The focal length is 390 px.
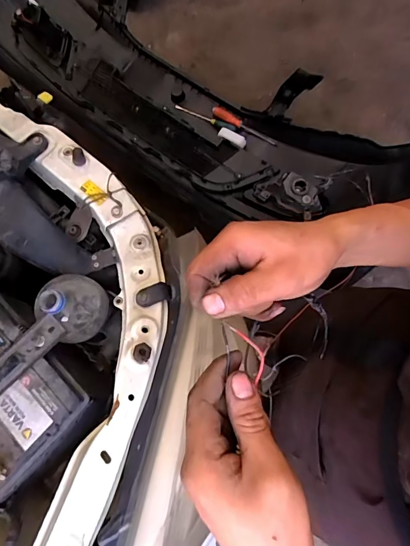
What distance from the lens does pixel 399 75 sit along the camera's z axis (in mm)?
1711

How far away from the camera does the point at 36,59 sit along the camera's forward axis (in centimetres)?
139.9

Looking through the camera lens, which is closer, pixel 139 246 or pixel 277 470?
pixel 277 470

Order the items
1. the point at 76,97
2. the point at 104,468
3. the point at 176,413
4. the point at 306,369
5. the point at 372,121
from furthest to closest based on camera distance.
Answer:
the point at 372,121
the point at 76,97
the point at 306,369
the point at 176,413
the point at 104,468

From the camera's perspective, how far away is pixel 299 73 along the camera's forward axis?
105.3 centimetres

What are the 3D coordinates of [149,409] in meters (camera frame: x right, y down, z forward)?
(-0.071, 0.164, 0.513)

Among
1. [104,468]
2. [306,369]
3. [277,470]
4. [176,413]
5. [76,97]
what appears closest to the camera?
[277,470]

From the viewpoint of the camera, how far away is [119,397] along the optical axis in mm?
499

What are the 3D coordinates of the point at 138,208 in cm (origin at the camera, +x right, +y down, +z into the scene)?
(-11.9, -12.1, 67.7)

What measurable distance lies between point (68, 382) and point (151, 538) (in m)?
0.199

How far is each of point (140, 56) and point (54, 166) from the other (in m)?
0.996

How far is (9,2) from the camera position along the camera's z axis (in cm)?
135.1

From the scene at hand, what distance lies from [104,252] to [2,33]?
51.68 inches

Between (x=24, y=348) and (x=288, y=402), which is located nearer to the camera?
(x=24, y=348)

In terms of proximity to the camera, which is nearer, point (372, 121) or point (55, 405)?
point (55, 405)

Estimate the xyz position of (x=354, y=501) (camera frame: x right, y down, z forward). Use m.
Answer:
(0.148, 0.223, 0.429)

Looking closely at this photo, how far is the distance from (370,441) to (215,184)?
39.21 inches

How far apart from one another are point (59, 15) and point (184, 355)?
1504 mm

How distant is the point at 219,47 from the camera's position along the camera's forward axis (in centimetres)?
185.3

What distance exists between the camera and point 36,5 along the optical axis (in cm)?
129.5

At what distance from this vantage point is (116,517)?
0.455m

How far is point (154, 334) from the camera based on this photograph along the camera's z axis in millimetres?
548

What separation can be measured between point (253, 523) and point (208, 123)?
1315 mm
